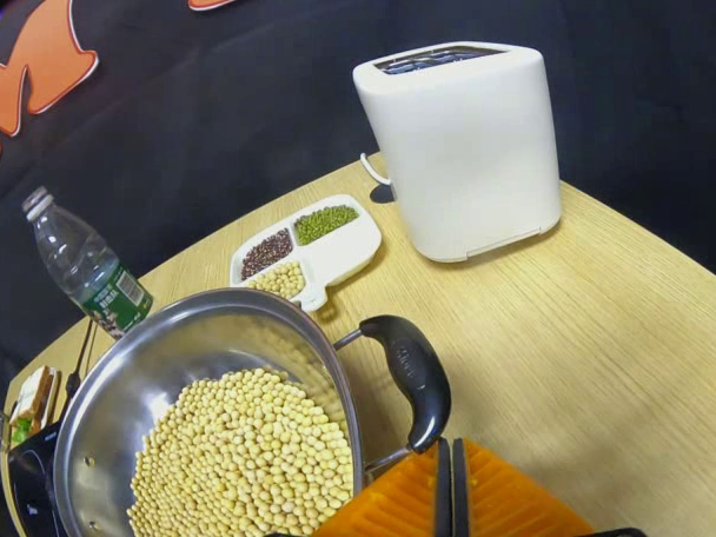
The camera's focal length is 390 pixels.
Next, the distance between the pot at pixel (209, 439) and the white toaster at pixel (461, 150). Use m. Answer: 0.266 metres
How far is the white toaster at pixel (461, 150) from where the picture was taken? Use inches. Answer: 8.1 inches
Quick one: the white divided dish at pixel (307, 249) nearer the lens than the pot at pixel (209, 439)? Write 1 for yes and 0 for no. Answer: 0
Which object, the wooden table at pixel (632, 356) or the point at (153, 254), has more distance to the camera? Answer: The point at (153, 254)
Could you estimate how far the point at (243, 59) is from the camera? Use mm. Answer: 476 millimetres
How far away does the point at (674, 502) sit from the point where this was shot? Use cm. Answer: 8.6 centimetres
